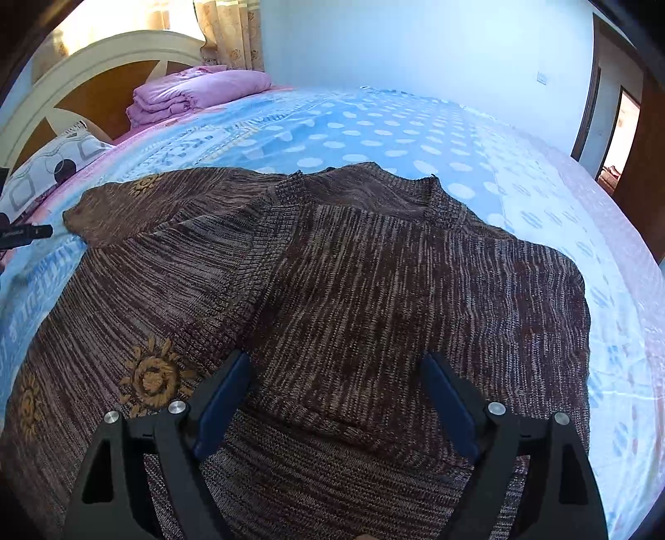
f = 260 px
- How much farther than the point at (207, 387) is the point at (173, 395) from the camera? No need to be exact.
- 0.02 meters
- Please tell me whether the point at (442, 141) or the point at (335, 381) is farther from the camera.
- the point at (442, 141)
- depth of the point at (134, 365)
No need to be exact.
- 0.10 meters
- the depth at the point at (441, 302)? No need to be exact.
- 0.12 meters
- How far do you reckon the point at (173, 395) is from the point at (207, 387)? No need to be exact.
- 0.04 meters
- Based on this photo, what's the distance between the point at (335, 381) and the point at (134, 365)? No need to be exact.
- 0.11 meters
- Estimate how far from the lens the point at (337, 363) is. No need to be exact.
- 0.11 meters
